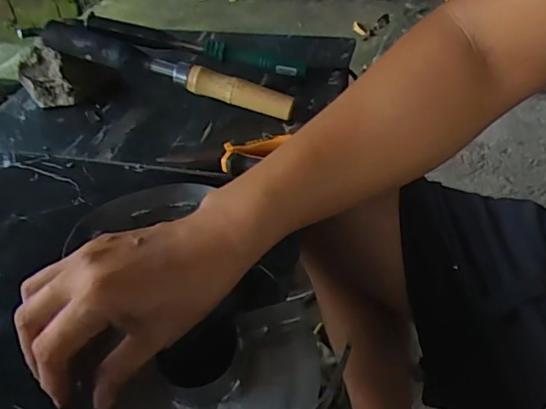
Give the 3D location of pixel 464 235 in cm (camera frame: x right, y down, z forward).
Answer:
(20.0, 3.3, 55.2)

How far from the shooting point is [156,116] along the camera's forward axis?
0.62m

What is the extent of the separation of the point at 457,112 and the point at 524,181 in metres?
1.16

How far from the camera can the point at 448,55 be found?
36.6 centimetres

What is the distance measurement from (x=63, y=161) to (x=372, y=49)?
206.3cm

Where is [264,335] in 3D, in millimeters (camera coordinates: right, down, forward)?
(-6, 96, 389)

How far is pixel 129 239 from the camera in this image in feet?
1.10

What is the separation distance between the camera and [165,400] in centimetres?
35.4

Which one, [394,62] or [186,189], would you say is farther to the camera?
[186,189]

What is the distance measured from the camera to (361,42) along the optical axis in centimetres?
244.9

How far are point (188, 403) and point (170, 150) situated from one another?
11.36 inches

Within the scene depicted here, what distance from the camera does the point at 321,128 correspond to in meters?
0.36

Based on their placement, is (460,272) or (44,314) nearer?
(44,314)

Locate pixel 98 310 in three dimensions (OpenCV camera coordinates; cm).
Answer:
(-9.9, 6.0, 30.0)

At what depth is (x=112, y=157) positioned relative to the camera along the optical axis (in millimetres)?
562

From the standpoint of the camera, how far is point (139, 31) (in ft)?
2.10

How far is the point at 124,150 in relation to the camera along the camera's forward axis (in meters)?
0.57

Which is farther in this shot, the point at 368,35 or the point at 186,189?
the point at 368,35

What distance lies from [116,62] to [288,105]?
7.87 inches

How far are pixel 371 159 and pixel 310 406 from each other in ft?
0.57

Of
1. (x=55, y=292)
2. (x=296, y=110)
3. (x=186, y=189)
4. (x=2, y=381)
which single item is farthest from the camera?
(x=296, y=110)

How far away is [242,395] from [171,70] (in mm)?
374

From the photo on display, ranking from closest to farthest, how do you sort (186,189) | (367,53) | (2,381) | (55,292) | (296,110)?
(55,292) → (2,381) → (186,189) → (296,110) → (367,53)
